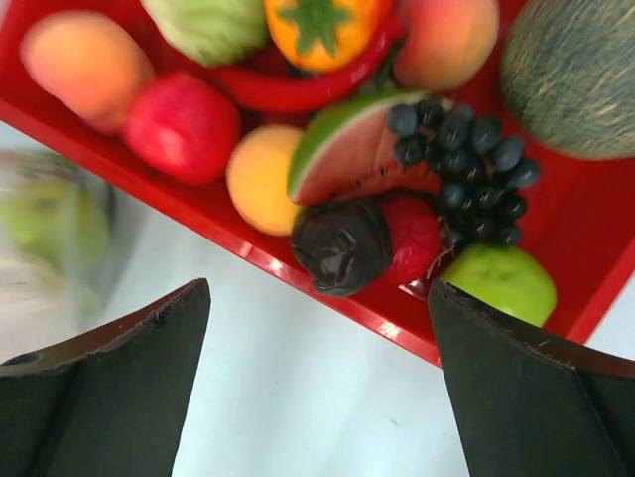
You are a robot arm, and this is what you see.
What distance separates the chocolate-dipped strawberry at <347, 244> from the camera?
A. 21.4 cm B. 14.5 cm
A
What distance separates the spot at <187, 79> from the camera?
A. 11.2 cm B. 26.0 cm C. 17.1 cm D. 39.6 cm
B
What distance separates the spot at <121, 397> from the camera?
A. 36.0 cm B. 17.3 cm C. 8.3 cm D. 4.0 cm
C
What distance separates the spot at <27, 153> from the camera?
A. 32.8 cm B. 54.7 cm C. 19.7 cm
A
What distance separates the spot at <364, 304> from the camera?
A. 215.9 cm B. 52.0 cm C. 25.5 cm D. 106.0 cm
C
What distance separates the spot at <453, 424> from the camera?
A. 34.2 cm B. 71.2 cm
A
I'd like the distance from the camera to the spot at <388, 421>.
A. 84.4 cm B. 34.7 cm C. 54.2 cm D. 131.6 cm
B
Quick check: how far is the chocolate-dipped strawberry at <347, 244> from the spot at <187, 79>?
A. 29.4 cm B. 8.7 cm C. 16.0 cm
C
